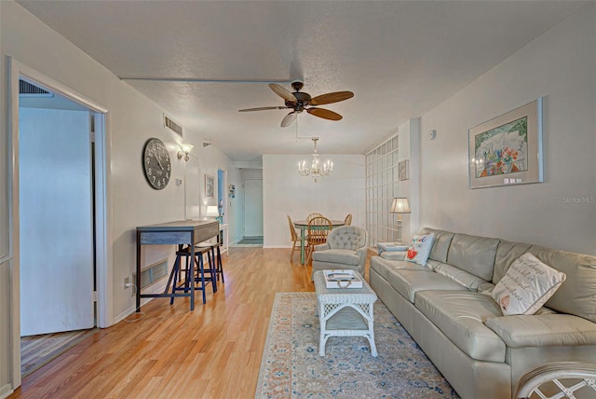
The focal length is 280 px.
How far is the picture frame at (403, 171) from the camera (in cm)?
480.9
